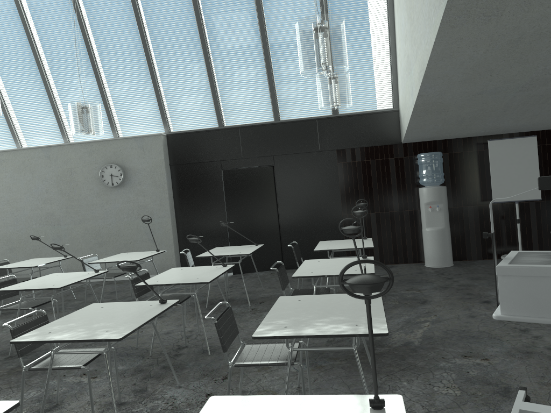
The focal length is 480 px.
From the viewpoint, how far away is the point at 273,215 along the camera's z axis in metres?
8.26

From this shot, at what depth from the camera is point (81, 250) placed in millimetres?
8668

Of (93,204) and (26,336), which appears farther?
(93,204)

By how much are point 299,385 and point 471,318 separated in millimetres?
2165

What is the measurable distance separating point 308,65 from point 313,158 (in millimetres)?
4642

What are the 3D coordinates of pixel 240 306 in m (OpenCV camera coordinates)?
(-0.43, 1.24, 5.88)

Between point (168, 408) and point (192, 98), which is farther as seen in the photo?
point (192, 98)

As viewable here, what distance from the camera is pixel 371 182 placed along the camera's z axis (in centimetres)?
790

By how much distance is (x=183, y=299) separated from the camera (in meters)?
4.65

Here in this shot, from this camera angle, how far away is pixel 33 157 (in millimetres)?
8725

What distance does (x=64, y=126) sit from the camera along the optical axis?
8.72 m

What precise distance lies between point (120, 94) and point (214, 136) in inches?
70.9

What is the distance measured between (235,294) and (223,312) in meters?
3.64

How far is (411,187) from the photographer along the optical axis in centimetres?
779

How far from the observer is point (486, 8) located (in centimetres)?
363

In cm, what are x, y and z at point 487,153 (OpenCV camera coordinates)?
(335, -84, 756)

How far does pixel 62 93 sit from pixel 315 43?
6.57 meters

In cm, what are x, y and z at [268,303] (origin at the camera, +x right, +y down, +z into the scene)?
(-8, 121, 593)

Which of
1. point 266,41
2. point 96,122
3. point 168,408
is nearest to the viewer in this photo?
point 168,408

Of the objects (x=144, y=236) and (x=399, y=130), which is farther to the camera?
(x=144, y=236)

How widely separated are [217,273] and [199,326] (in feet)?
3.09

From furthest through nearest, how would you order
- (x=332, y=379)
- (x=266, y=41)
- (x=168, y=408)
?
(x=266, y=41) → (x=332, y=379) → (x=168, y=408)

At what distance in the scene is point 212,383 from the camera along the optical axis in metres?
3.60
